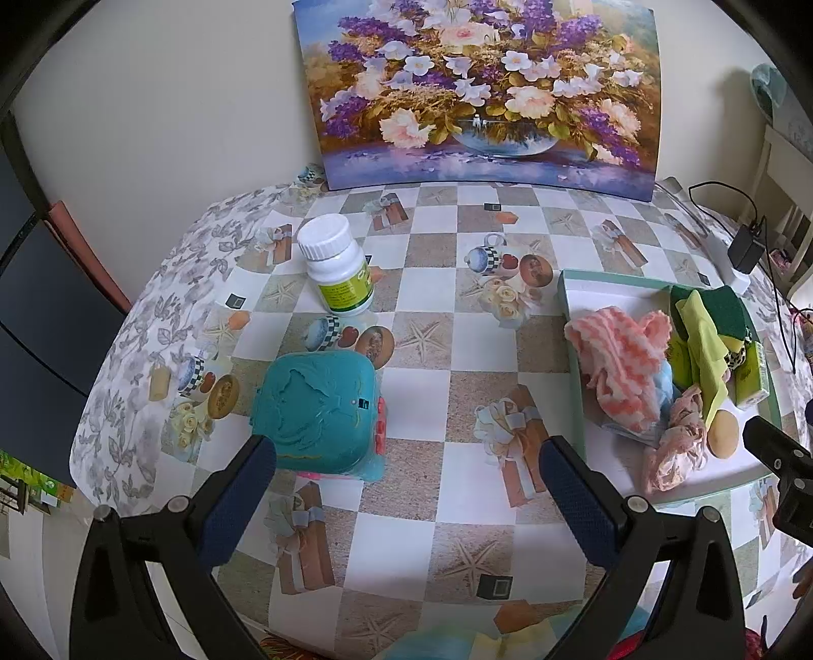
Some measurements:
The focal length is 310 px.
Considering only the teal plastic toy near (320, 406) and the white pill bottle near (337, 264), is the white pill bottle near (337, 264) in the foreground or the background?
the background
If a sheet were pulled sideways across the picture so it covered the flower painting near (506, 101) before the teal plastic toy near (320, 406), which side would it come from, right or left?
right
From the camera's view, does putting your hand on the right side of the teal plastic toy near (320, 406) and pushing move the teal plastic toy near (320, 406) toward the flower painting near (506, 101)?
no
In a depth map where nearer surfaces are rendered brighter, which of the teal plastic toy near (320, 406) or the white pill bottle near (337, 264) would appear darker?
the white pill bottle
